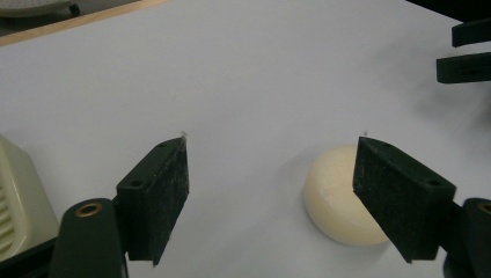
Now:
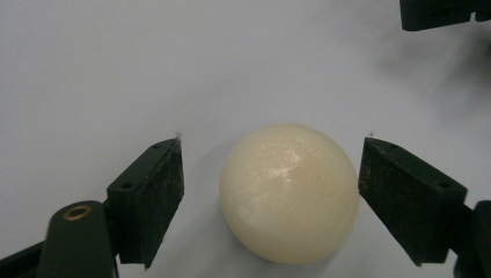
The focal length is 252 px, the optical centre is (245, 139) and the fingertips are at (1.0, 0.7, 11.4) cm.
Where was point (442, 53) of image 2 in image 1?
[470, 104]
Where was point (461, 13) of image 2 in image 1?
[486, 74]
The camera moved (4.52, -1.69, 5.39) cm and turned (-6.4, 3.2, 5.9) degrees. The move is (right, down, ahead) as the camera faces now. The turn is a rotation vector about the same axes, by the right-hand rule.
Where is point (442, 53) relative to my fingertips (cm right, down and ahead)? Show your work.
Same point in image 1: (470, 104)
Lens distortion: small
Corrected for the turn = (470, 104) rotated by (6.4, -3.2, -5.9) degrees = (445, 55)
Parallax in x = 445 - 442 = 3 px, too small to triangulate
Depth ≈ 21.4 cm
Right of the camera ≈ 16.9 cm
Down from the camera ≈ -7.3 cm
Offset = (right, down, depth) - fingertips = (16.9, -7.3, 21.4) - (1.0, 0.7, 11.4) = (15.9, -8.0, 10.0) cm
If I closed now, would that point be between the fingertips? no
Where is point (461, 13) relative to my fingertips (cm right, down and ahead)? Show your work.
Same point in image 1: (486, 74)
Lens distortion: small, but the shift is too small to rely on once the turn is undone
Depth ≈ 16.0 cm
Right of the camera = (x - centre x) × depth / focal length = (461 - 245) × 16.0 / 252 = 13.7 cm
Down from the camera = (y - centre y) × depth / focal length = (13 - 139) × 16.0 / 252 = -8.0 cm
Offset = (right, down, depth) - fingertips = (13.7, -8.0, 16.0) - (1.0, 0.7, 11.4) = (12.7, -8.7, 4.6) cm
If I closed now, would that point be between the fingertips? no
